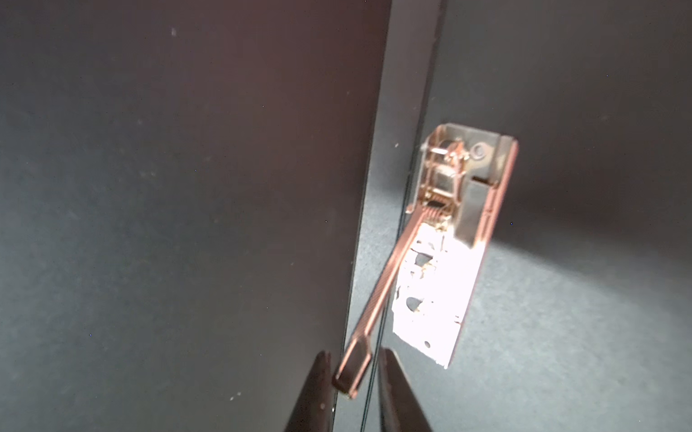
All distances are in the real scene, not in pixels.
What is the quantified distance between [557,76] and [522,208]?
0.040m

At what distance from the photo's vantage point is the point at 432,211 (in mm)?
123

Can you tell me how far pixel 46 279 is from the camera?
0.243 ft

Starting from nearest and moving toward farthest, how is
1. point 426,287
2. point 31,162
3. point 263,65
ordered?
point 31,162, point 263,65, point 426,287

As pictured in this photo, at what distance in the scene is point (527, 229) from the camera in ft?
0.335

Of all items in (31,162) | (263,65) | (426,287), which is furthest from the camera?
(426,287)

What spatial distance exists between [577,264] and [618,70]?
0.181ft

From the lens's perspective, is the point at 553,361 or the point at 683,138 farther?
the point at 553,361

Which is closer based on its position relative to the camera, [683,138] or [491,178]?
[683,138]

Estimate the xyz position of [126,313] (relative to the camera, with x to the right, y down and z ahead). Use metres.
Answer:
(-0.063, 0.026, 0.091)

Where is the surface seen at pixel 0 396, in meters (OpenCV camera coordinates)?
(-0.080, 0.039, 0.076)

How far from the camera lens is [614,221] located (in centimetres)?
8.7

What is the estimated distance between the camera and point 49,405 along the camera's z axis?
8.4 centimetres

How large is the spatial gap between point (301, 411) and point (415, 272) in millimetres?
76

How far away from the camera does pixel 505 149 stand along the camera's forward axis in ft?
0.348

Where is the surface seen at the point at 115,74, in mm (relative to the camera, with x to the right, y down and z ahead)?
(-52, -30, 68)

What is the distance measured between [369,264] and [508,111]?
92 mm

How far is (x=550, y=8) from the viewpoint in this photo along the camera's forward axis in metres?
0.085

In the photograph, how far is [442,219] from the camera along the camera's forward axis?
121 millimetres

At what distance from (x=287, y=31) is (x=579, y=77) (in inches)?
3.54

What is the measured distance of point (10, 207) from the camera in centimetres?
6.5

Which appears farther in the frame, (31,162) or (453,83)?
(453,83)

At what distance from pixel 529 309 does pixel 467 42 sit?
92mm
